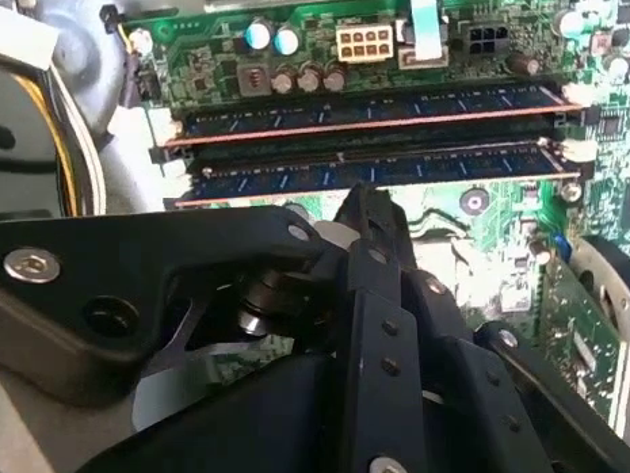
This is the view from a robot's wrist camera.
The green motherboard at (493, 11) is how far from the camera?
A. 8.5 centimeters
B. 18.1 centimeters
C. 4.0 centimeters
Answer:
B
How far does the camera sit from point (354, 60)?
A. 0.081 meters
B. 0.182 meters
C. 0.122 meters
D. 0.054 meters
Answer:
B
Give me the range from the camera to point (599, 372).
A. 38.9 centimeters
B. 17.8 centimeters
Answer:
B
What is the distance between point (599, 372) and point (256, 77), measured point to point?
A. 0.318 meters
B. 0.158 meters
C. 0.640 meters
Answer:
B
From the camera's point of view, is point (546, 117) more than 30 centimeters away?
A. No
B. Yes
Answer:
A
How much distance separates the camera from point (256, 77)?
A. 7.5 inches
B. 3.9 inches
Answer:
A
